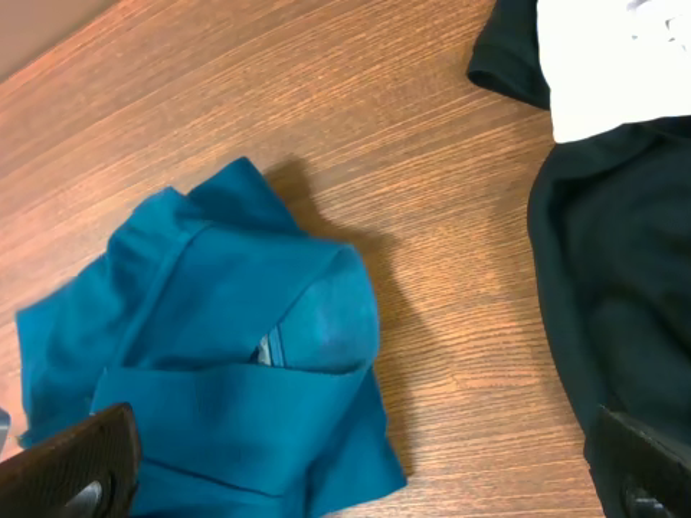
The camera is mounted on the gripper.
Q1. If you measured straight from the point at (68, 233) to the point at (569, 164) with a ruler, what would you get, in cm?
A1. 39.7

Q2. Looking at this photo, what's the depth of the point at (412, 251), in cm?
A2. 28.5

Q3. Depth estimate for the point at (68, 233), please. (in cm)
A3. 41.3

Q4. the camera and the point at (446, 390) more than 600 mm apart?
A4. no

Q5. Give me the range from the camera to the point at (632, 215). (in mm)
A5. 222

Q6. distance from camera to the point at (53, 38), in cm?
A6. 43.6

